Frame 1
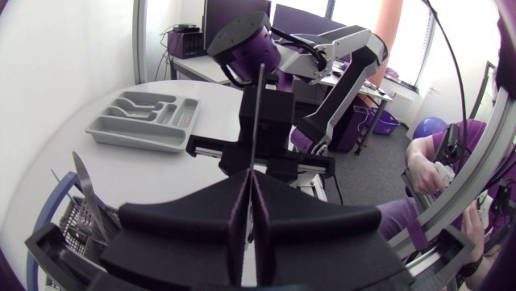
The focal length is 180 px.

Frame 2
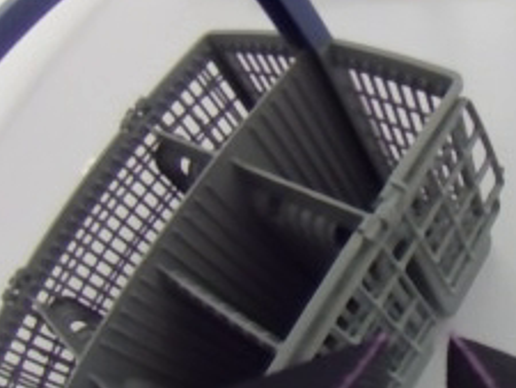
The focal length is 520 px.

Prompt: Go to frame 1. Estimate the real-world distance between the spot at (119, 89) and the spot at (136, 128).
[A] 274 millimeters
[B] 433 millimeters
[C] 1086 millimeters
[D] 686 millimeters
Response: D

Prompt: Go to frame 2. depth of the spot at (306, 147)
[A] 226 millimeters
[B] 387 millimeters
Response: A

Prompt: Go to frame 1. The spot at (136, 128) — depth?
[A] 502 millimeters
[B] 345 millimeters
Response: A

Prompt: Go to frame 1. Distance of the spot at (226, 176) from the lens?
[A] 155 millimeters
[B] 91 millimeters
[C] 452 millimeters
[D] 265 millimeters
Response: C

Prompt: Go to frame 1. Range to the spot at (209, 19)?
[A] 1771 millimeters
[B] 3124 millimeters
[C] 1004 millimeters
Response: C

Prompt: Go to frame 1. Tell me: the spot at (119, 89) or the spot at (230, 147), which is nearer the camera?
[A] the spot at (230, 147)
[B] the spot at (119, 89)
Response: A

